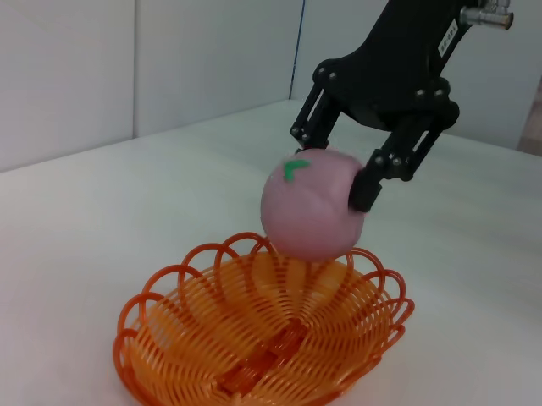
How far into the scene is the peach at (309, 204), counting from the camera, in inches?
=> 9
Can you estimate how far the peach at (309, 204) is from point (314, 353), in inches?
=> 3
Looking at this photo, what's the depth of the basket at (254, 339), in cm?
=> 27
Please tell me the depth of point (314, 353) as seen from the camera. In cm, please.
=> 26
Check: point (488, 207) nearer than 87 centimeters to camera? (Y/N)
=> Y.
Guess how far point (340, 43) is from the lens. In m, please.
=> 0.80
